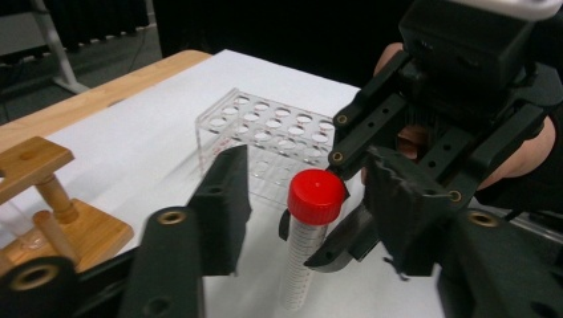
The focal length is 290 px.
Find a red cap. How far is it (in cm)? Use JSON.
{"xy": [318, 192], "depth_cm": 10.7}
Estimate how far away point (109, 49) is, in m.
1.995
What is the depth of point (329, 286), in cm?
23.5
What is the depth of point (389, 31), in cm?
83.9
